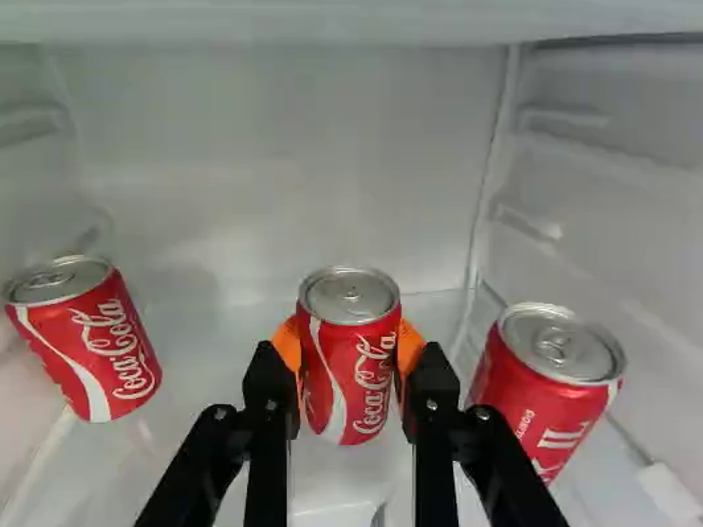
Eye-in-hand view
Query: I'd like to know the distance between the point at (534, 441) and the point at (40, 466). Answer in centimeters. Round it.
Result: 29 centimeters.
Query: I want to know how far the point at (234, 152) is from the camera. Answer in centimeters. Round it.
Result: 28 centimeters.
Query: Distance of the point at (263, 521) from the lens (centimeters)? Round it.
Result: 8 centimeters.
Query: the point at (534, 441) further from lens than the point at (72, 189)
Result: No.
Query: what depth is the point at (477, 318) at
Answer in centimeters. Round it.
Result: 38 centimeters.
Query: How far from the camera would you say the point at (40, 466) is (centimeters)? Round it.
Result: 19 centimeters.
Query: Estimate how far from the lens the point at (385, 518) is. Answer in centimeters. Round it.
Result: 20 centimeters.
